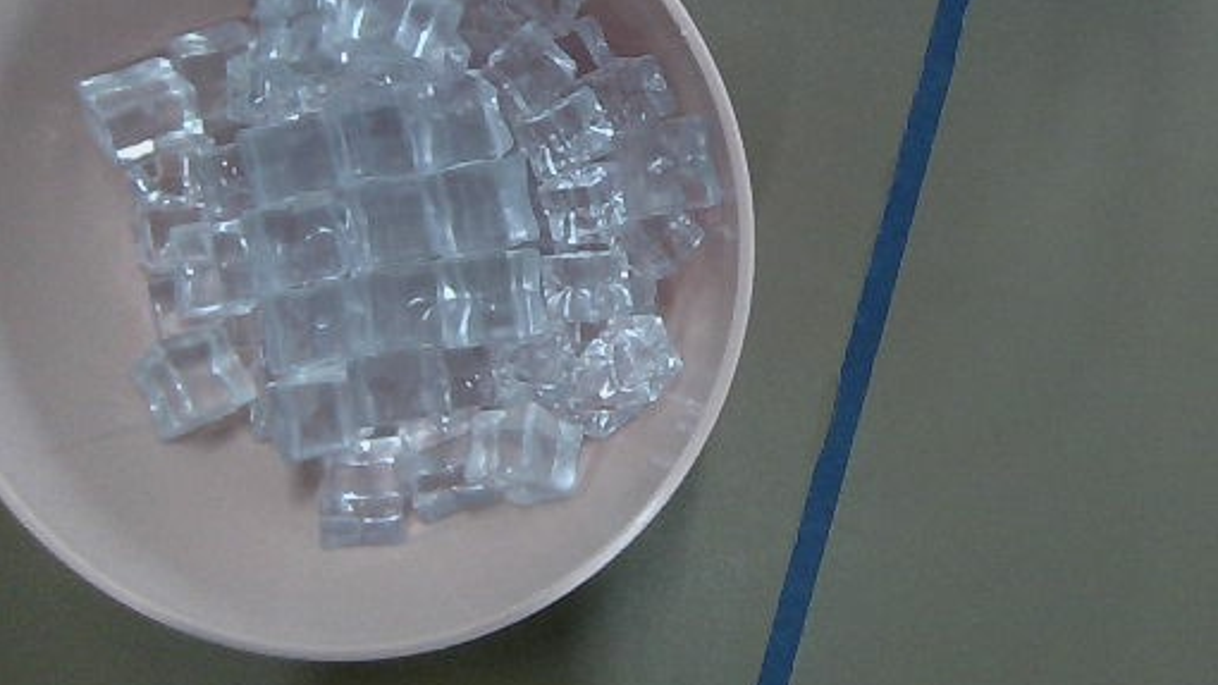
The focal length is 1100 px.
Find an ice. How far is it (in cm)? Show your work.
Location: (192, 378)
Edge pixels: (148, 399), (239, 358)
Size in pixels = sqrt((239 - 148)^2 + (399 - 358)^2) = 100 px
Physical size ≈ 2.7 cm
Depth = focal length * physical size / size in pixels = 1100 * 2.7 / 100 = 29.7 cm
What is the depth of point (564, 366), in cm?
30.6
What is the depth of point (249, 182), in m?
0.299
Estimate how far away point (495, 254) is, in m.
0.295
